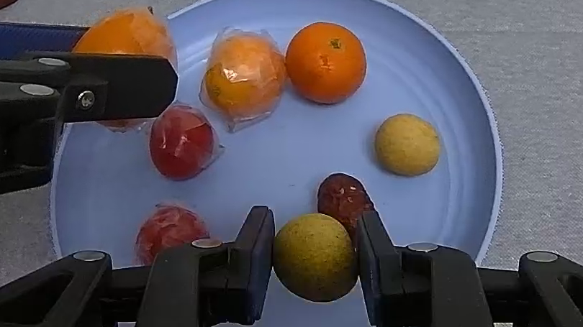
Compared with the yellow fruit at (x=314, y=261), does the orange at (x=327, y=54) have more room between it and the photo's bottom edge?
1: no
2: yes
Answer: 2
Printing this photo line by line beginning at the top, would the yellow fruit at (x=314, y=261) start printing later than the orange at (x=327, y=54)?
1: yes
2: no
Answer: 1
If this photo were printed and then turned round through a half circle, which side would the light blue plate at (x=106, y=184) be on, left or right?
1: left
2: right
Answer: 2
